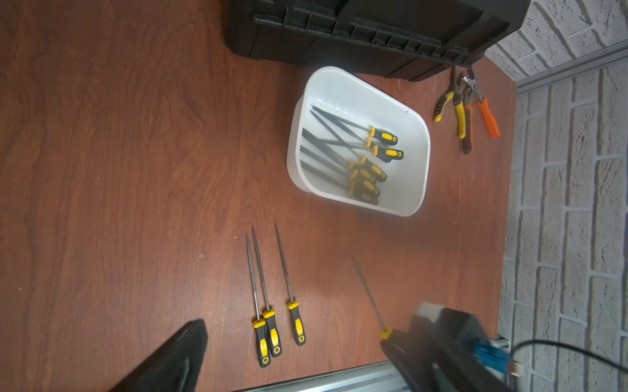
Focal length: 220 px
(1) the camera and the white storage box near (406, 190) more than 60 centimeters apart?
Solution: nope
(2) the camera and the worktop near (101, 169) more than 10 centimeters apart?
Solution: yep
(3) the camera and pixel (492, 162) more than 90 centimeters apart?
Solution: nope
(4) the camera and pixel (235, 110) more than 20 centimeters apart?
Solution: yep
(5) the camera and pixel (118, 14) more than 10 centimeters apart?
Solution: yep
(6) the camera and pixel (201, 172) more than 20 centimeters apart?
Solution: yep
